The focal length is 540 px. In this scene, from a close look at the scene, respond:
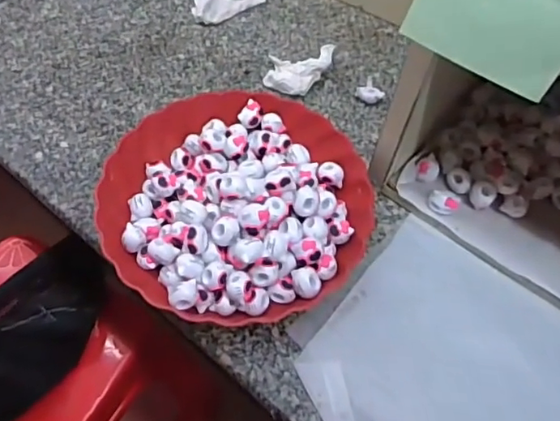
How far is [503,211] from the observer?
53.5 cm

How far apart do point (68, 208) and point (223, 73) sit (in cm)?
24.6

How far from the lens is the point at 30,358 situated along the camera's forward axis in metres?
0.71

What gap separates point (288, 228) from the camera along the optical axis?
48.1 centimetres

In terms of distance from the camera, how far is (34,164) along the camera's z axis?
22.03 inches

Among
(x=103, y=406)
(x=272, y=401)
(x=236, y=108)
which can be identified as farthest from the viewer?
(x=103, y=406)

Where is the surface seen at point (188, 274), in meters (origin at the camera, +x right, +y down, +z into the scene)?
(-0.080, 0.054, 0.458)

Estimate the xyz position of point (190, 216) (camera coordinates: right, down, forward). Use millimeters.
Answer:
(-80, 4, 469)

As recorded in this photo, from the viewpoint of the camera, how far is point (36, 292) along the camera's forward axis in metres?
0.73

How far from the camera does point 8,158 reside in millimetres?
560

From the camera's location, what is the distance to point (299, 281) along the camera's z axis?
1.524 feet

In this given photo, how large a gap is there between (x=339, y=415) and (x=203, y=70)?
0.41m

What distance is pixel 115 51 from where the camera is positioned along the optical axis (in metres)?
0.66

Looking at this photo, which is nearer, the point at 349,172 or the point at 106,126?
the point at 349,172

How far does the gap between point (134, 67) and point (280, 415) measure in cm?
43.0

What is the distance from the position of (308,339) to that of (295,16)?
0.44 metres

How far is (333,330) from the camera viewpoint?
47.9cm

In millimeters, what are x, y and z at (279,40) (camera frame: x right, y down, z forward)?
(-4, -218, 682)

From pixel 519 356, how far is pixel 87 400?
515 mm

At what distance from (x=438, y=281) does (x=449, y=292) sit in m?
0.01

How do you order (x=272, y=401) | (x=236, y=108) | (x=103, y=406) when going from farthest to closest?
(x=103, y=406) > (x=236, y=108) > (x=272, y=401)

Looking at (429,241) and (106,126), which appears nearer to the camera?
(429,241)
